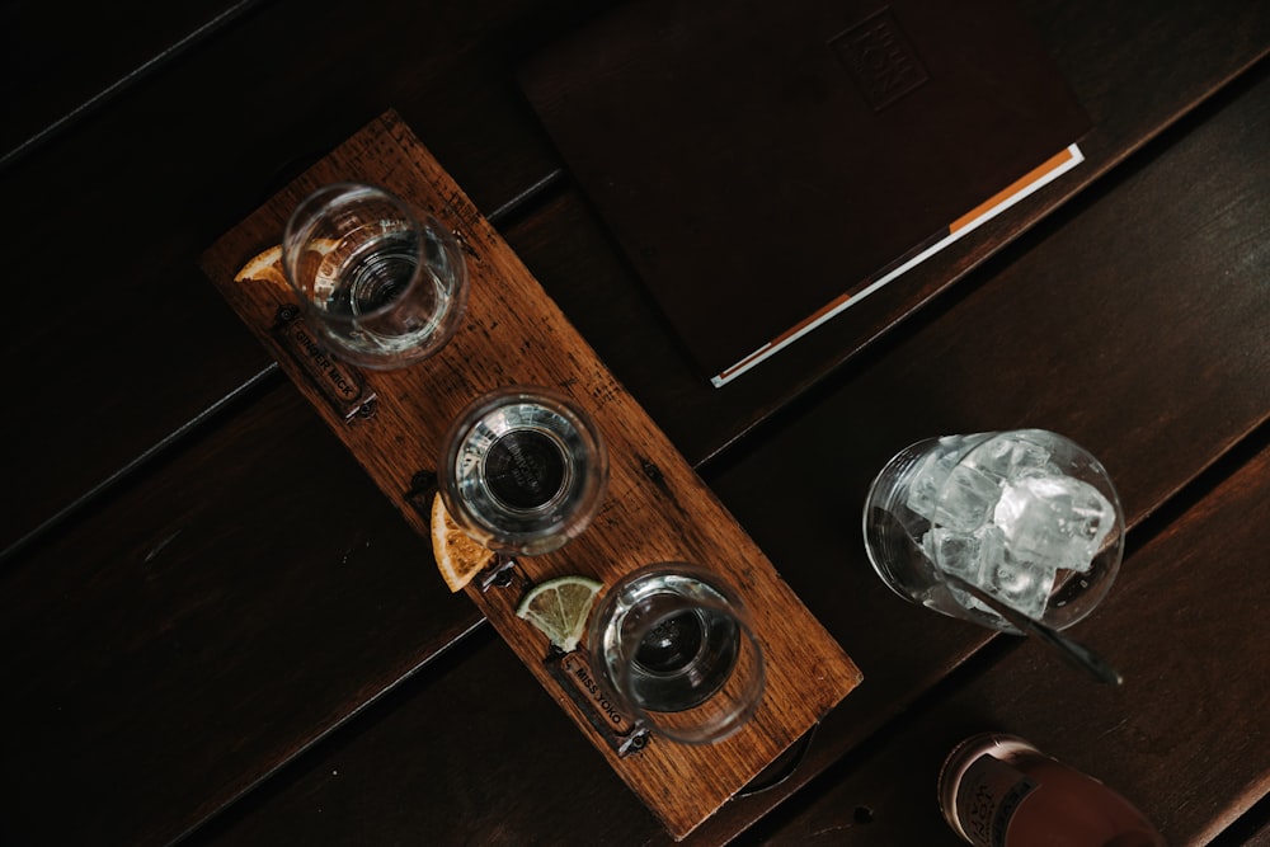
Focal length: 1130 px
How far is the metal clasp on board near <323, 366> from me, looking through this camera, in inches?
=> 19 inches
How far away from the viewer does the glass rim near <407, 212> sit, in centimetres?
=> 45 centimetres
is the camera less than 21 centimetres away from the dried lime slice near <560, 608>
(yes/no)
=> no
